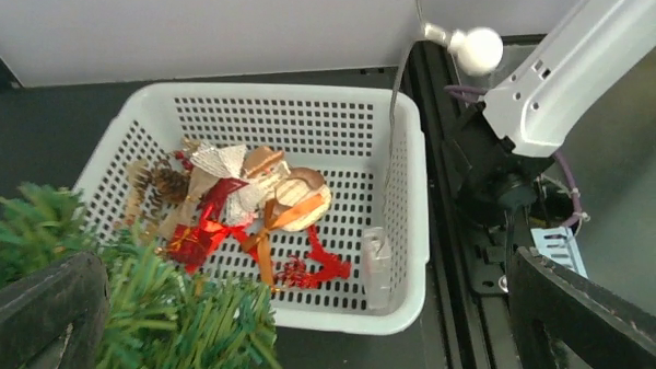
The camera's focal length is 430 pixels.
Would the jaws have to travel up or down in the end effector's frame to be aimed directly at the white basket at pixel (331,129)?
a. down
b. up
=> a
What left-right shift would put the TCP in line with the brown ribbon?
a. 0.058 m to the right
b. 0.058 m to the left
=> b
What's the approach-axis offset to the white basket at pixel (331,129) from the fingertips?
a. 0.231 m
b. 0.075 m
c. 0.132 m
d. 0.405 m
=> d
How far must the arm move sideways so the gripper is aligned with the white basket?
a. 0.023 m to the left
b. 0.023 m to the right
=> b
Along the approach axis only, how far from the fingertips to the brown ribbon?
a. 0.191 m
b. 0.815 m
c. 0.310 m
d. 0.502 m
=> c
